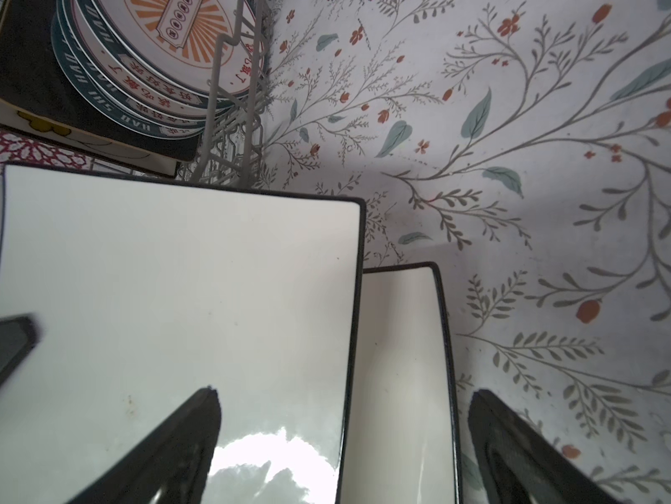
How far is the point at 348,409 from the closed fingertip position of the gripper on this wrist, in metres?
0.060

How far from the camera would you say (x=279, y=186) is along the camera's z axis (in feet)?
0.994

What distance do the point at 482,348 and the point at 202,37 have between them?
0.400 m

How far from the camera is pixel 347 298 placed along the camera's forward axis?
6.01 inches

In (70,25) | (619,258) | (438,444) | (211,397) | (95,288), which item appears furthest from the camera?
(70,25)

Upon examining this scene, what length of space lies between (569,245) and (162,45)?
38.8cm

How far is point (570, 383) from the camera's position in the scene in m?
0.131

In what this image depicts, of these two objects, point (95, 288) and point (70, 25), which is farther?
point (70, 25)

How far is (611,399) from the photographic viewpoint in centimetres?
12.2

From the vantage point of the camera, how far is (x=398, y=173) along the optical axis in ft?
0.695

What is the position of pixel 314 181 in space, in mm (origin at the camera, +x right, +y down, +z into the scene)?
(-20, -64, 270)

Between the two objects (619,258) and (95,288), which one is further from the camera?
(95,288)

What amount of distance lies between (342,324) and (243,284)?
2.40 inches

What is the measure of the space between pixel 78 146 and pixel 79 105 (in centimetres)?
6.2

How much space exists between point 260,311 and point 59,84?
39.4cm

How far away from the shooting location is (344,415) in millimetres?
148

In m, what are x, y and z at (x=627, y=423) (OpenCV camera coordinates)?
(0.125, 0.069, 0.118)

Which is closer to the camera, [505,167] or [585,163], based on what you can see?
[585,163]

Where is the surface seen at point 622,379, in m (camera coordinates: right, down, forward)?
(0.126, 0.053, 0.121)

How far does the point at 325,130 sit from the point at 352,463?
254 millimetres

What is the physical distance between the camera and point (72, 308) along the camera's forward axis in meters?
0.171

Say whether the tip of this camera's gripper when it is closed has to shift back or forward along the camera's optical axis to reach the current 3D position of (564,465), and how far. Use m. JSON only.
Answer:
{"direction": "back", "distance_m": 0.034}

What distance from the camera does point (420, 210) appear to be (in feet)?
0.640

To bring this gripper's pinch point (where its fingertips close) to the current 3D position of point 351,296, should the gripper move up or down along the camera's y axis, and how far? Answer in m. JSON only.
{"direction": "up", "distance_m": 0.026}

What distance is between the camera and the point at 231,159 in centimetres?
37.8

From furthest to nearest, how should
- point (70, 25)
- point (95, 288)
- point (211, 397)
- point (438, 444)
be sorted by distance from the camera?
1. point (70, 25)
2. point (95, 288)
3. point (438, 444)
4. point (211, 397)

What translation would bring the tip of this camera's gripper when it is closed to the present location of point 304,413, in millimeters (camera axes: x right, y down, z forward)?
(-18, 32, 56)
